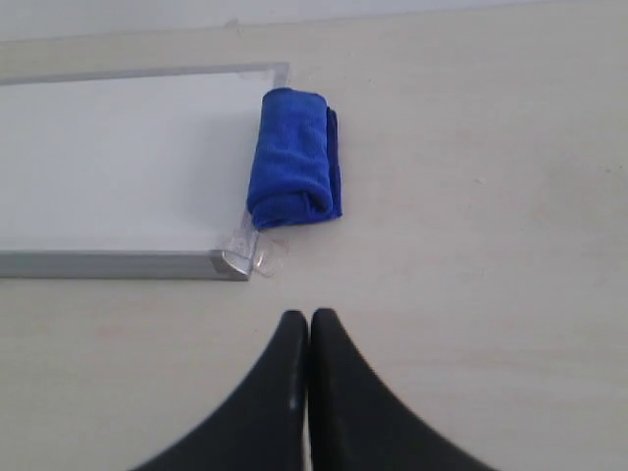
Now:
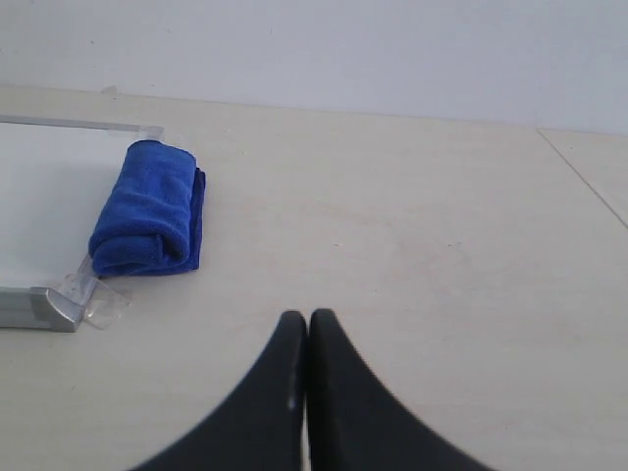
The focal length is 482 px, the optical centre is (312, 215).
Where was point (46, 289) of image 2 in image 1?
[222, 251]
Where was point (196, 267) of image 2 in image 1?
[340, 214]
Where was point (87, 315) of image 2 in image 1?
[256, 265]
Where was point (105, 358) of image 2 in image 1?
[276, 305]
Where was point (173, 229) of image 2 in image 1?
[316, 184]
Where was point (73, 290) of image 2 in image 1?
[240, 245]
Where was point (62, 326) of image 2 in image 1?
[238, 277]
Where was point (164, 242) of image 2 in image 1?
[310, 198]
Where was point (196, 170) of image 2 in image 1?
[327, 111]
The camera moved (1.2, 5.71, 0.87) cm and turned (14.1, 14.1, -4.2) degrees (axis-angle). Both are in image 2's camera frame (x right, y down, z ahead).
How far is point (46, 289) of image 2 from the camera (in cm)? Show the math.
Match in image 1: (222, 251)
Lens distortion: small
With the camera's turn undone = (222, 251) rotated by (-14.1, -14.1, 4.2) degrees = (74, 372)
Shift in y = 372 − 289 = 83 px
Pixels from centre = 372 − 215 = 157 px
Depth = (focal length × move down − pixels from centre × move ahead) ÷ shift = (482 × 5.71 − 157 × 0.87) ÷ 83 = (2752.22 − 136.59) ÷ 83 = 2615.63 ÷ 83 = 31.5 cm
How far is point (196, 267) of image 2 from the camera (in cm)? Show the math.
Match in image 1: (340, 214)
Lens distortion: small
With the camera's turn undone = (340, 214) rotated by (-14.1, -14.1, 4.2) degrees = (214, 334)
Shift in y = 334 − 267 = 67 px
Pixels from centre = 334 − 215 = 119 px
Depth = (focal length × move down − pixels from centre × move ahead) ÷ shift = (482 × 5.71 − 119 × 0.87) ÷ 67 = (2752.22 − 103.53) ÷ 67 = 2648.69 ÷ 67 = 39.5 cm
